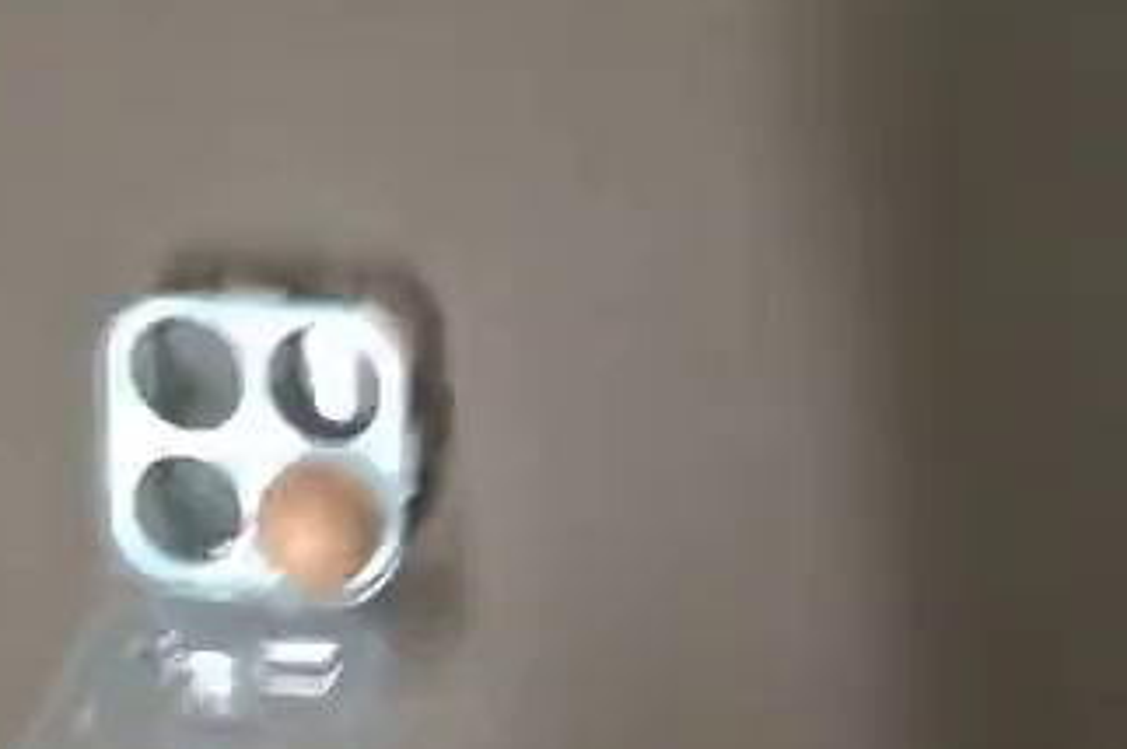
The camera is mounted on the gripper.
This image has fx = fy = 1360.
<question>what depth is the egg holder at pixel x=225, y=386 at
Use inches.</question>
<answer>Its depth is about 18.6 in.</answer>
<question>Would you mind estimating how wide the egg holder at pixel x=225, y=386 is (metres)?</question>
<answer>My estimate is 0.111 m.</answer>
